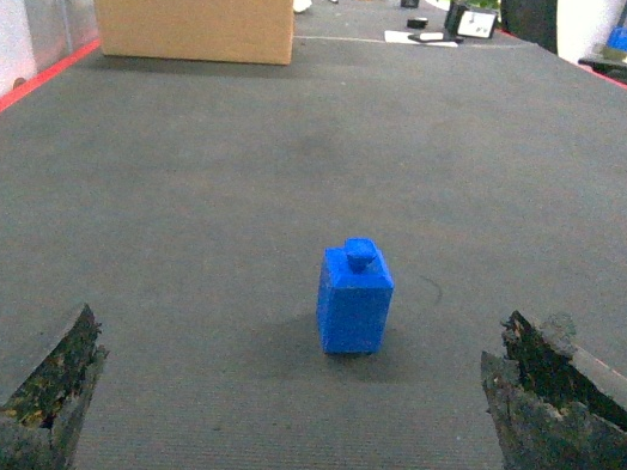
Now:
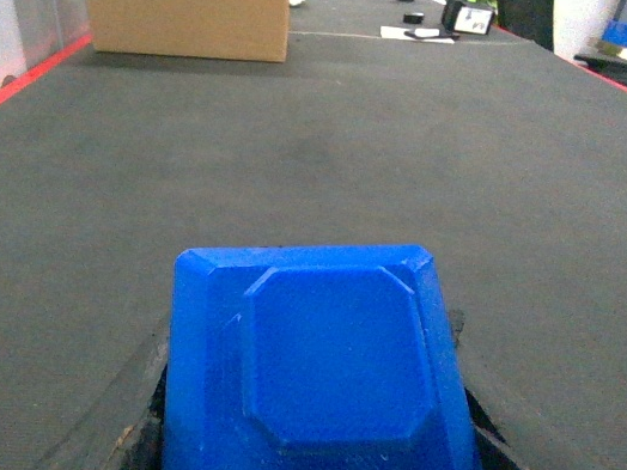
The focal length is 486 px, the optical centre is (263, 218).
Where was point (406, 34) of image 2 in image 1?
[409, 37]
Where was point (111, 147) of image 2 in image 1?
[120, 144]
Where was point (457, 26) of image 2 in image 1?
[461, 30]
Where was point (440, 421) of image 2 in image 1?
on the gripper
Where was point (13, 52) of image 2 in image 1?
[24, 55]
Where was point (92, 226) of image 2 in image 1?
[101, 217]
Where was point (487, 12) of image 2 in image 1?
[490, 16]
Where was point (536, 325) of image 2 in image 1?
[540, 309]
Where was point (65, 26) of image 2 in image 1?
[74, 32]
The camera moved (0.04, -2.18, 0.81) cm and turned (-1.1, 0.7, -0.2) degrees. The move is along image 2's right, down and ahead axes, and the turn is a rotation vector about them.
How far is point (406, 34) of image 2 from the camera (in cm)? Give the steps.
In image 1: (409, 37)
Lens distortion: small
With the camera's turn undone = (409, 37) rotated by (1.1, -0.7, 0.2) degrees = (404, 27)
Disparity in y = 27 - 34 = -7 px, too small to triangulate
Depth by eye ≈ 149.1 cm
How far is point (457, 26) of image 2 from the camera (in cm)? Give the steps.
In image 1: (461, 30)
Lens distortion: small
With the camera's turn undone = (461, 30) rotated by (1.1, -0.7, 0.2) degrees = (456, 21)
Disparity in y = 21 - 26 = -5 px, too small to triangulate
Depth by eye ≈ 156.3 cm
